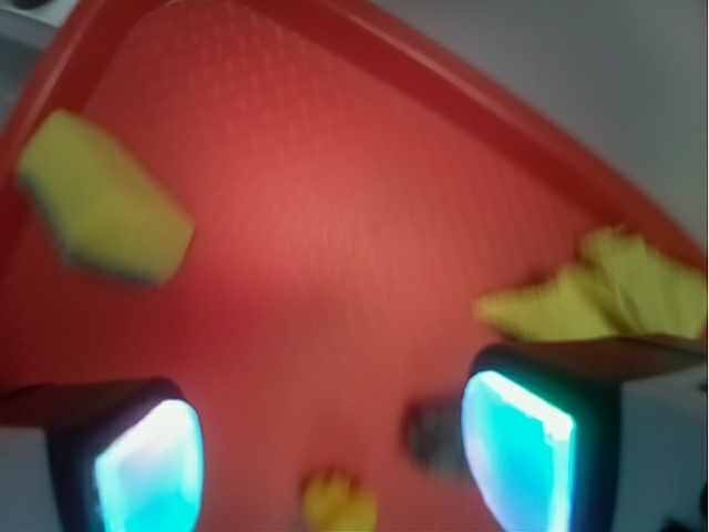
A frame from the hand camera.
The depth at the point at (168, 295) is 134 mm.
The depth at the point at (389, 178) is 147 mm.
The depth at the point at (365, 169) is 145 mm.
The depth at the point at (197, 139) is 134 mm.
The depth at the point at (263, 78) is 137 mm.
The depth at the point at (562, 264) is 160 mm.
In this image, the depth of the point at (482, 255) is roughly 154 mm.
